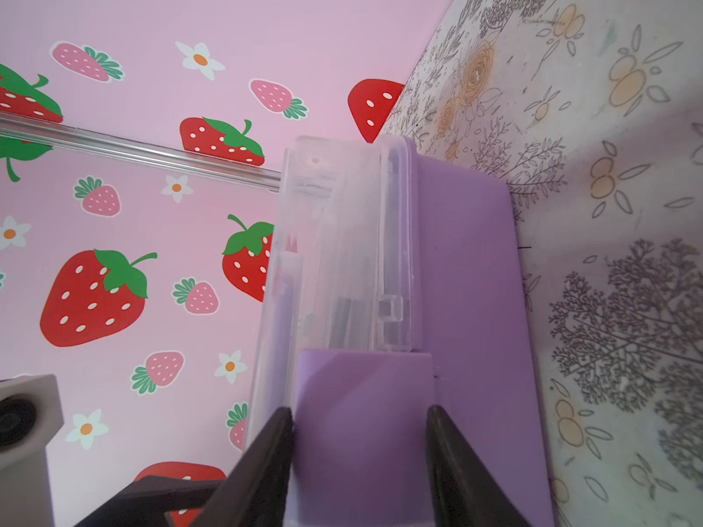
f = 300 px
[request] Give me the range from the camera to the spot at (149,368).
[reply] 61.0 centimetres.
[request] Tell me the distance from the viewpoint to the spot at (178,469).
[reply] 59.3 centimetres.
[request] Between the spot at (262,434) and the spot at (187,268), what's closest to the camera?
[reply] The spot at (262,434).
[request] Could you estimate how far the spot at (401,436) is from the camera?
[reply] 9.8 centimetres.
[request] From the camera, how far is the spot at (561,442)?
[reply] 12.5 centimetres.
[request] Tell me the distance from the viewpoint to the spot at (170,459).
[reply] 59.3 centimetres.
